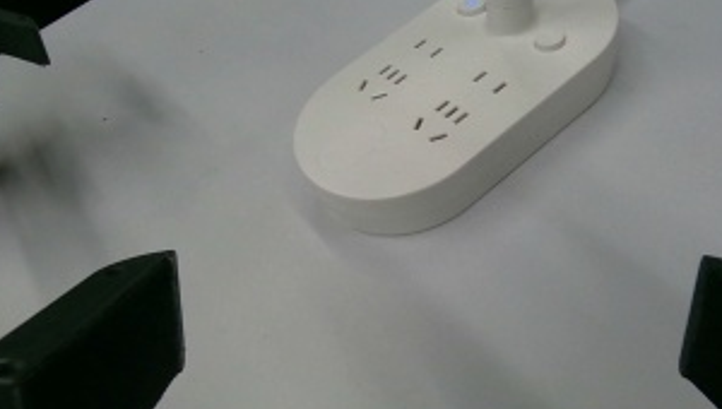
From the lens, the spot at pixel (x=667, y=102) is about 24.7 cm away.
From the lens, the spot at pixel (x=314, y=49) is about 35.3 cm away.
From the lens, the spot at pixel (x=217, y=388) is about 22.8 cm away.
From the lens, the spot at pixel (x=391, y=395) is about 20.4 cm away.
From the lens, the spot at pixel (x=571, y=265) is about 21.3 cm away.
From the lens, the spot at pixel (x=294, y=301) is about 24.2 cm away.
